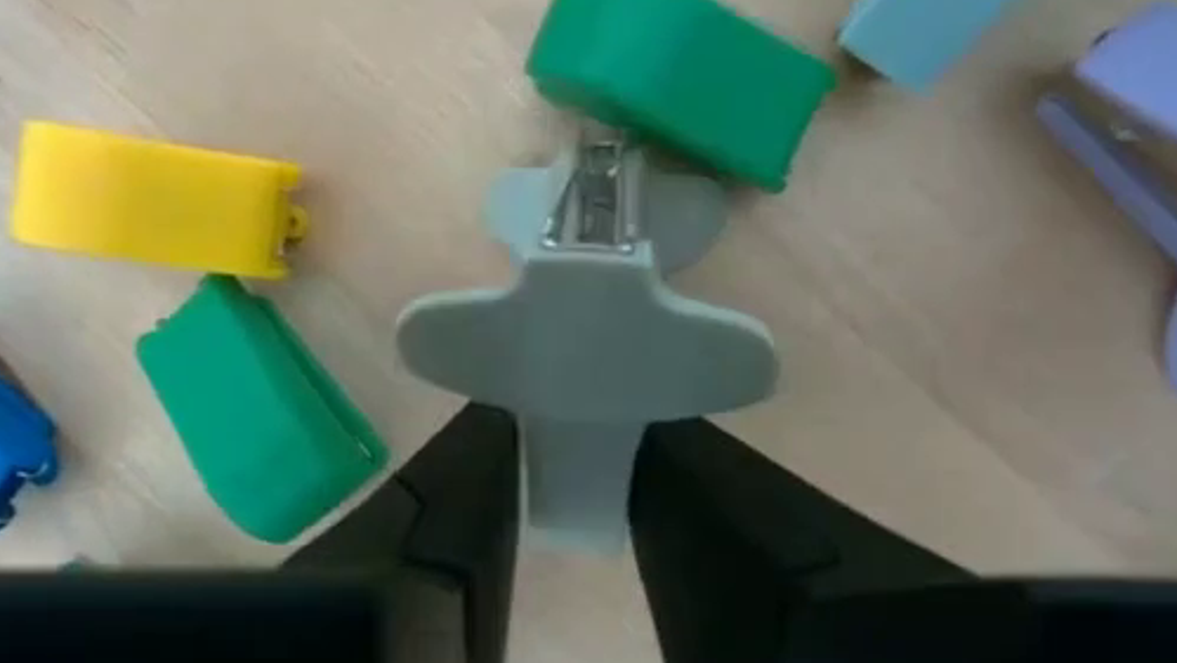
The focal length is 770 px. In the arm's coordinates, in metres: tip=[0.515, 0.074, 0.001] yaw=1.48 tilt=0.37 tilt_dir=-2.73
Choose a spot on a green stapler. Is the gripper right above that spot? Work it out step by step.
Green stapler: at (675, 64)
Where the gripper would land: (580, 420)
Error right in the picture ≈ 0.013 m
Error up in the picture ≈ 0.048 m
Picture right, in the arm's axes = (cos(yaw), sin(yaw)) = (cos(1.48), sin(1.48)) = (0.091, 0.996)
Picture up, in the arm's axes = (-sin(yaw), cos(yaw)) = (-0.996, 0.091)
Move = error right · picture right + error up · picture up = 0.013 · (0.091, 0.996) + 0.048 · (-0.996, 0.091) = (-0.047, 0.017) m
Target = tip + move = (0.515, 0.074) + (-0.047, 0.017) = (0.468, 0.091) m
Length of the move = √((-0.047)² + 0.017²) = 0.050 m
Lined up (within 0.02 m)? 0.050 ≥ 0.02, so no
